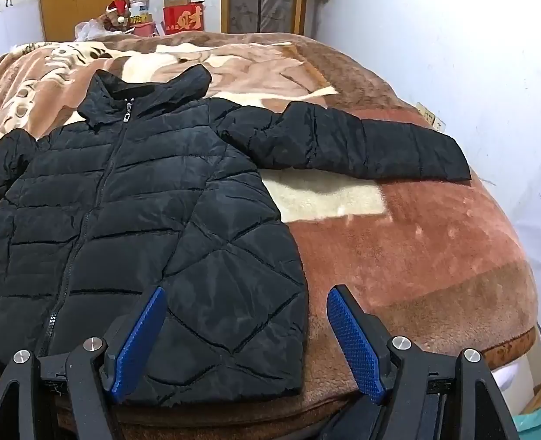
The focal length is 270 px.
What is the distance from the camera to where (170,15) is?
6.365 ft

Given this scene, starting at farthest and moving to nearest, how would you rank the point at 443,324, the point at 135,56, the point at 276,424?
the point at 135,56
the point at 443,324
the point at 276,424

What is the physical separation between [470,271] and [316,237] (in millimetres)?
218

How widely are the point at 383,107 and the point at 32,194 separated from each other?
71.4cm

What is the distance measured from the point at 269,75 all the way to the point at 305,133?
1.601ft

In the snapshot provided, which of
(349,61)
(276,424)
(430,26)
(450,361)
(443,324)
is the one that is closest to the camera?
(450,361)

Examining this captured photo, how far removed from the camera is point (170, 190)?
32.7 centimetres

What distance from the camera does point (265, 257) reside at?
0.261 meters

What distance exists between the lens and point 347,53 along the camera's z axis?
189.8cm

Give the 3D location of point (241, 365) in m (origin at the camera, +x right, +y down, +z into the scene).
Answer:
(-0.020, 0.112, 0.183)

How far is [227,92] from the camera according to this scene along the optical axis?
64.6 cm

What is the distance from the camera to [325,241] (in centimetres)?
32.5

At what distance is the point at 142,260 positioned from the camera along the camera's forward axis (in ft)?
0.816

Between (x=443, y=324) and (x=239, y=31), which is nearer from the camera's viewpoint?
(x=443, y=324)

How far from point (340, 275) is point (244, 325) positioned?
0.416 ft

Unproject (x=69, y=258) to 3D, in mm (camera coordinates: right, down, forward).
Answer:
(-234, 46, 247)

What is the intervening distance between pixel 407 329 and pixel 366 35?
2.072m

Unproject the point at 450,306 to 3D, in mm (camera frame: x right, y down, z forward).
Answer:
(210, 98, 247)

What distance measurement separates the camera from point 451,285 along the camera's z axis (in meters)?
0.266

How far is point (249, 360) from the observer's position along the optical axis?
0.616 feet

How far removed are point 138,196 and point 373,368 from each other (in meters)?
0.336

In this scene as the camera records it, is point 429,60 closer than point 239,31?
Yes

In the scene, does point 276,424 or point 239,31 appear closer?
point 276,424
